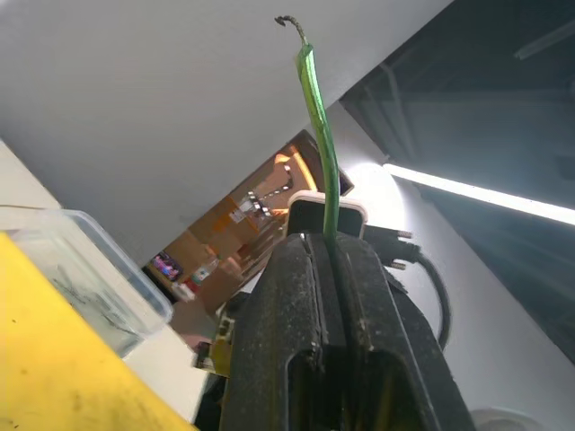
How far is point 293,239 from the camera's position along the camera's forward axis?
8.5cm

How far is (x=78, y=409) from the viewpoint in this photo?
11.53 inches

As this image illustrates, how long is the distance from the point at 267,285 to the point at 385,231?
0.548 feet

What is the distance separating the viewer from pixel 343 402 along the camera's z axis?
61mm

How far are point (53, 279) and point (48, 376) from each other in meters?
0.139

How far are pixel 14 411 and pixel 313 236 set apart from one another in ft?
0.944

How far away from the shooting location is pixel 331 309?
63 millimetres

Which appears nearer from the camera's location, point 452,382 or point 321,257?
point 452,382

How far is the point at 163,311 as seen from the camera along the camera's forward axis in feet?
1.620

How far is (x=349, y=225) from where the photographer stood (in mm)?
213

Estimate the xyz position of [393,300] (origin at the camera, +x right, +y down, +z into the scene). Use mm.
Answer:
(20, 16, 65)

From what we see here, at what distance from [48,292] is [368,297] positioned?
403 millimetres

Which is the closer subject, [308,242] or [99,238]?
[308,242]

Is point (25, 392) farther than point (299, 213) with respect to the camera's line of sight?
Yes

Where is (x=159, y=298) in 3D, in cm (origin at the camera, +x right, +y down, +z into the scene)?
(-17.5, 12.0, 50.0)

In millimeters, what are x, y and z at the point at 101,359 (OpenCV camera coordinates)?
(-186, 149, 358)

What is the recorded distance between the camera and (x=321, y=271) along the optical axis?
7.1 cm

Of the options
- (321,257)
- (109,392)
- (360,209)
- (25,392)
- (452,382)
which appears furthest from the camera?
(109,392)

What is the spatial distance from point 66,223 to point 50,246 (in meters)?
0.034

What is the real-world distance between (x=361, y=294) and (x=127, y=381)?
39.1cm

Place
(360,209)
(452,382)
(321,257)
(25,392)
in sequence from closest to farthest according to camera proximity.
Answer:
(452,382)
(321,257)
(360,209)
(25,392)

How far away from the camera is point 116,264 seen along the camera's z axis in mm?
495

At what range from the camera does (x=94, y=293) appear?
433mm
